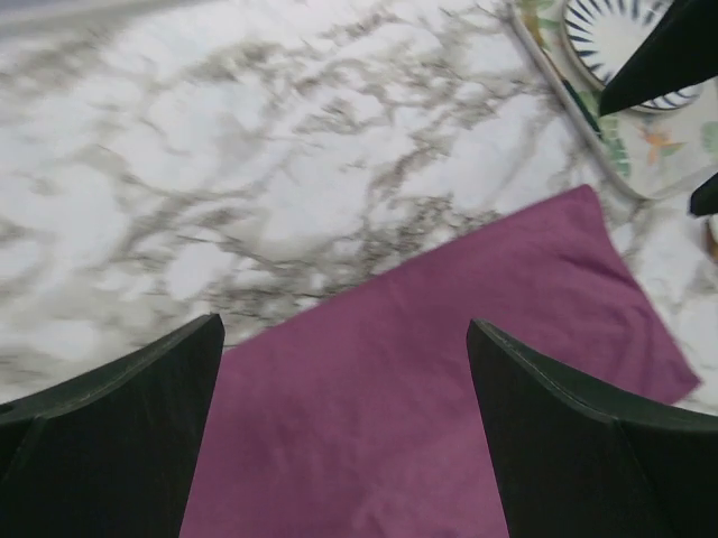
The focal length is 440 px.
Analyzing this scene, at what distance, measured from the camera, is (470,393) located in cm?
37.6

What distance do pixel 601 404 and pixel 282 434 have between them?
0.954 ft

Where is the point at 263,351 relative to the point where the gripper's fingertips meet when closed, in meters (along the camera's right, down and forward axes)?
(-0.071, 0.042, 0.195)

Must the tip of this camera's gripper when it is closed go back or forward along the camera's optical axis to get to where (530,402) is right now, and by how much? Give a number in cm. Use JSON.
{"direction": "back", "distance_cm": 5.3}

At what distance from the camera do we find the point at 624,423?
0.063 meters

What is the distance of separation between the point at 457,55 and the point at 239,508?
0.493 metres

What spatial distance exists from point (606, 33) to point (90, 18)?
1.923 feet

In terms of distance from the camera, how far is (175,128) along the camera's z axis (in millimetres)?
382

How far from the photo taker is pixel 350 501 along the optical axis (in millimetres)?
328

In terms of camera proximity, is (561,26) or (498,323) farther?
(561,26)

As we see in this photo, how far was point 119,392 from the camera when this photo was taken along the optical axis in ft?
0.286

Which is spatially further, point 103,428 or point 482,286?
point 482,286

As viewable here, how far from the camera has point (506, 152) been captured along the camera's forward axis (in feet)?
1.540

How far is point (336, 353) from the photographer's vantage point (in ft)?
1.176

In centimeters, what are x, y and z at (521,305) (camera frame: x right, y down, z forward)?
(15.1, 3.0, 41.7)

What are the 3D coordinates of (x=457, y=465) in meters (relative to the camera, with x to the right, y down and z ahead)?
(0.078, 0.156, 0.356)

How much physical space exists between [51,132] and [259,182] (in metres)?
0.170

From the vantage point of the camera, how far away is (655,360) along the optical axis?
0.439m

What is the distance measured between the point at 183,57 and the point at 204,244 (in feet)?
0.617

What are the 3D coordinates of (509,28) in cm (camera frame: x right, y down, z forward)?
(18.0, -30.0, 53.0)

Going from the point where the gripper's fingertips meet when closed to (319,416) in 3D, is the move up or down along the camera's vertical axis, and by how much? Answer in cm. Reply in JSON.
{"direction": "down", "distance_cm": 9.2}

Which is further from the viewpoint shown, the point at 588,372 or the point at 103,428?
the point at 588,372

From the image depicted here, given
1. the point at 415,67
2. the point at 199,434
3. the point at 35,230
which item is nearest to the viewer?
the point at 199,434

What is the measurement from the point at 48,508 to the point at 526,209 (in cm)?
45.5

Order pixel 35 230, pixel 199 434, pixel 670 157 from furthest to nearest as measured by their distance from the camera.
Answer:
pixel 670 157 → pixel 35 230 → pixel 199 434

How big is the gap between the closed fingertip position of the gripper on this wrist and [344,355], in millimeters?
216

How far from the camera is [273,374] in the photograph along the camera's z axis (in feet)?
1.119
